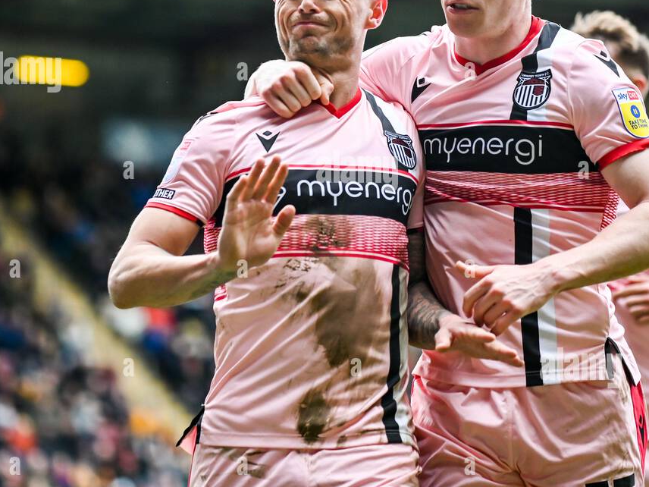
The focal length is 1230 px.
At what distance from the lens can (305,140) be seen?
128 inches

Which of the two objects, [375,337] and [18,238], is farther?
[18,238]

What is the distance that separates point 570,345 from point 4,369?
11886mm

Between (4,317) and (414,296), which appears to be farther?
(4,317)

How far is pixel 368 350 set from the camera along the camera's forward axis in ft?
10.5

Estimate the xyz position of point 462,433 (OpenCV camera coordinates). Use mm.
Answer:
(371, 512, 3311)

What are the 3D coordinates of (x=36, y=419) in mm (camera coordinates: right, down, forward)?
(-3204, 1953, 13812)

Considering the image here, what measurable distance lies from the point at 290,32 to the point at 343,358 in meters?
0.91

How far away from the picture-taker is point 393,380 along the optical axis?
3.23 m

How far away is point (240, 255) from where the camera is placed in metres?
2.85

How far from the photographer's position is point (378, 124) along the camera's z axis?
3370mm

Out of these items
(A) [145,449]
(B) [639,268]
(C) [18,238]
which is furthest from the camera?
(C) [18,238]

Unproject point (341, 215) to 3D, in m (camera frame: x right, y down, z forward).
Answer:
(0.04, -0.07, 3.17)

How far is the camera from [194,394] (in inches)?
616

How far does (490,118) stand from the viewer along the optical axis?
3340mm

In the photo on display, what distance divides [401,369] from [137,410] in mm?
12282

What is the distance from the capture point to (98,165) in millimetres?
18256

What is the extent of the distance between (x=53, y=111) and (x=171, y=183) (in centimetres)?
1584

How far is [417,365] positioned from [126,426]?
37.5ft

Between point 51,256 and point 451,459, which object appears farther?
point 51,256

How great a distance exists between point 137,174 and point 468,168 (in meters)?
15.4

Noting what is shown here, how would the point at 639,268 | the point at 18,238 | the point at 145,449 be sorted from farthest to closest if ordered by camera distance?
1. the point at 18,238
2. the point at 145,449
3. the point at 639,268

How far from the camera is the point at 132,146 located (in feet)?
61.6
